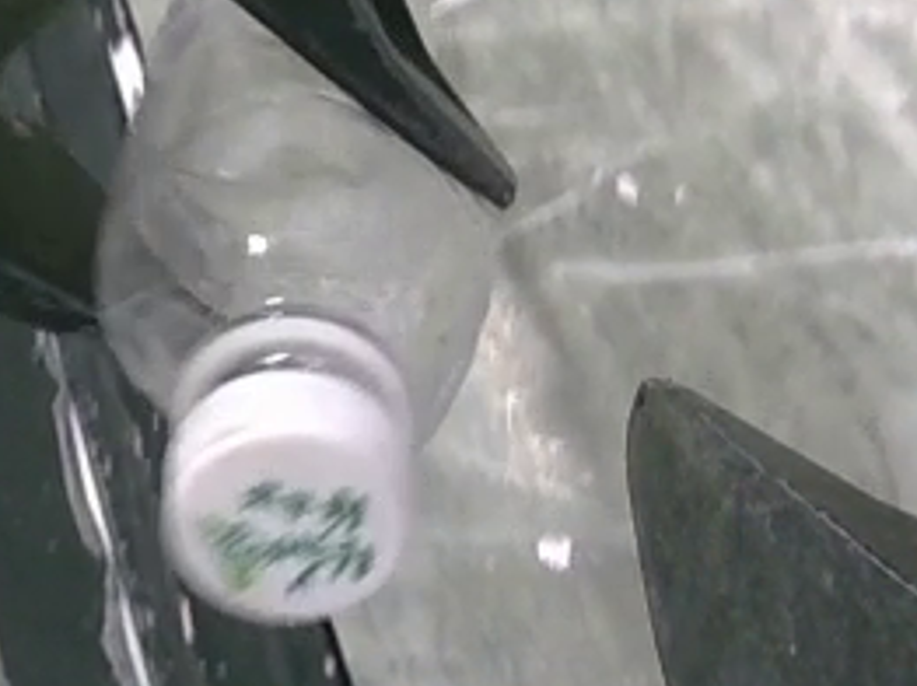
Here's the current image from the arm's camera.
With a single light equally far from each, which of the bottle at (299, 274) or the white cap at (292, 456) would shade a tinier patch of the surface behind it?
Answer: The white cap
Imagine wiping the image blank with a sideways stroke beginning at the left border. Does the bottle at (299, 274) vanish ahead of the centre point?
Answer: Yes
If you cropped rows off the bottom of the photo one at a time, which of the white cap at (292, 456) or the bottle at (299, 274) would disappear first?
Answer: The white cap
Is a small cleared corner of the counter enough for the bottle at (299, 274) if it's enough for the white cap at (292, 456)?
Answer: No
